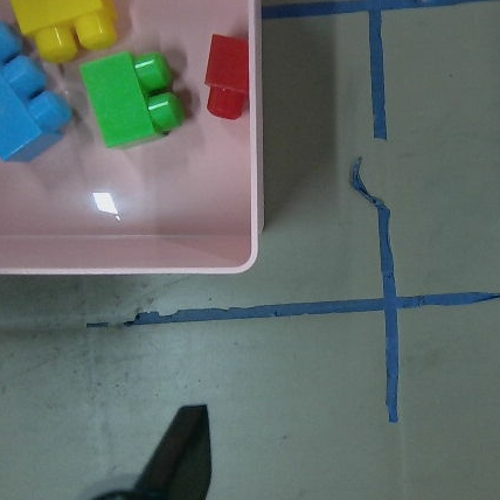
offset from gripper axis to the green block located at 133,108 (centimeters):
left by 15.7, then up by 11.2
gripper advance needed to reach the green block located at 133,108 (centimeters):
24.9
